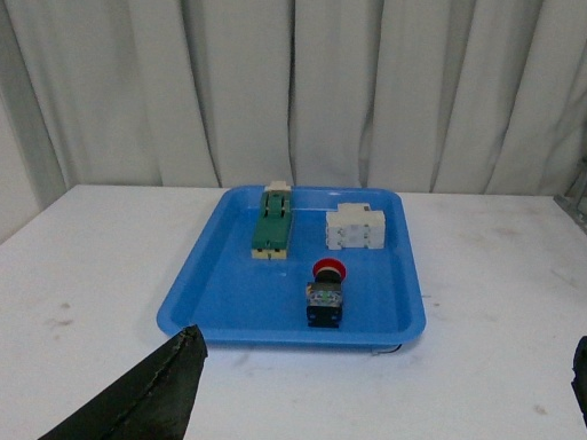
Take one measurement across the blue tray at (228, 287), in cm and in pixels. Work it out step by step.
True size ≈ 26.4 cm
Edges: (186, 261), (416, 272)
Size in the image = √((416 − 186)² + (272 − 261)²) = 230 px
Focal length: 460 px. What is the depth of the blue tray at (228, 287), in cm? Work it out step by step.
Distance from the camera = focal length × true size ÷ size in the image = 460 × 26.4 ÷ 230 = 52.8 cm
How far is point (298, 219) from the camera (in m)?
0.677
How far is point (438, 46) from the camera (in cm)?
61.9
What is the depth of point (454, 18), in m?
0.610
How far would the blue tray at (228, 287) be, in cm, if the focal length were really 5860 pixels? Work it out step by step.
Distance from the camera = focal length × true size ÷ size in the image = 5860 × 26.4 ÷ 230 = 672.6 cm
